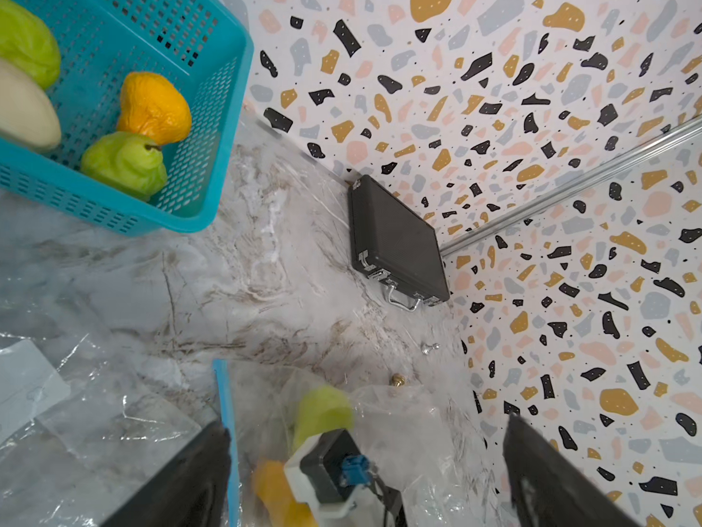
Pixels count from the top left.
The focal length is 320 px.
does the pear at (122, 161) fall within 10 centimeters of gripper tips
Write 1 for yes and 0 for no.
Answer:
0
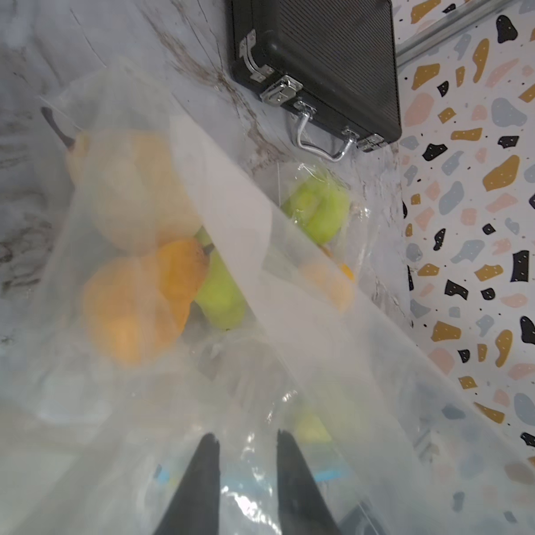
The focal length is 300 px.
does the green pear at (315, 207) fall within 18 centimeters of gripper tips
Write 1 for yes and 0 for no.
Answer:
0
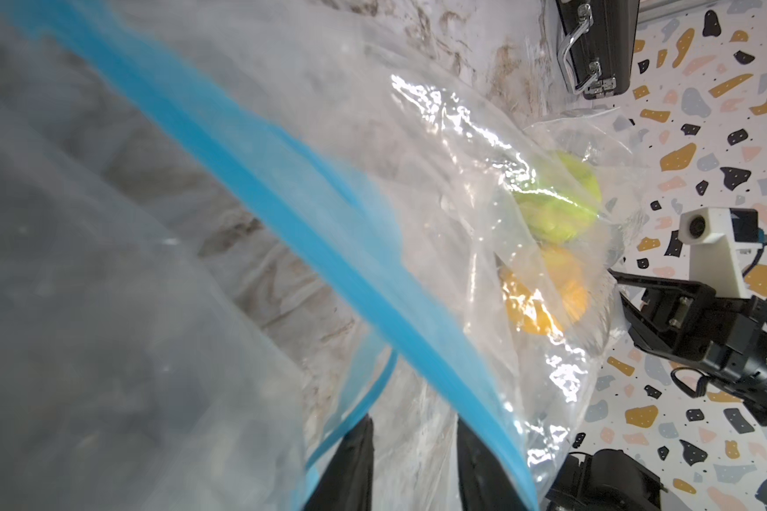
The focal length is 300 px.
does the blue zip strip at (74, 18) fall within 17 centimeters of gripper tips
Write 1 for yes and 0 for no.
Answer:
1
